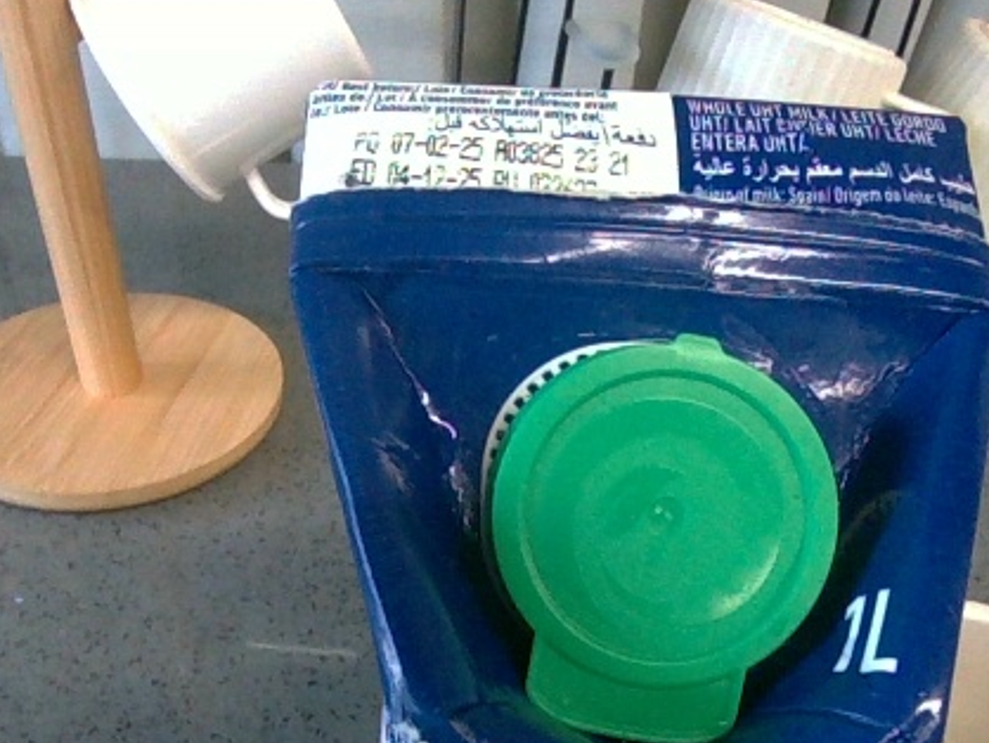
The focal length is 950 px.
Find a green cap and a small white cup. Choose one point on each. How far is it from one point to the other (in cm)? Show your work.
Green cap: pixel (666, 483), depth: about 7.8 cm
Small white cup: pixel (214, 31), depth: about 26.7 cm
Gap across the image: about 16.0 cm
Depth gap = 26.7 - 7.8 = 18.9 cm
Distance = sqrt(gap across the image^2 + depth gap^2) = sqrt(16.0^2 + 18.9^2) = 24.8 cm
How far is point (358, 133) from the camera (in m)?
0.089
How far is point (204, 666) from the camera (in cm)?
28.3
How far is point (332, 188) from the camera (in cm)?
8.6
